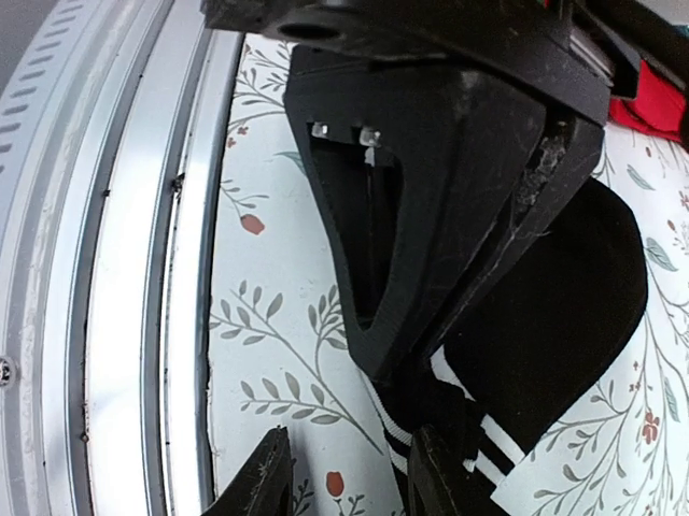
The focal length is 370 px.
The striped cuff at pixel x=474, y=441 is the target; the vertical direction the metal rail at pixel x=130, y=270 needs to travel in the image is down.
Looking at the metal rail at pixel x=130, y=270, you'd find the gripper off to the right in this shot.
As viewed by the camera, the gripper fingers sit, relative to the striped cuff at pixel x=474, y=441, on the left.
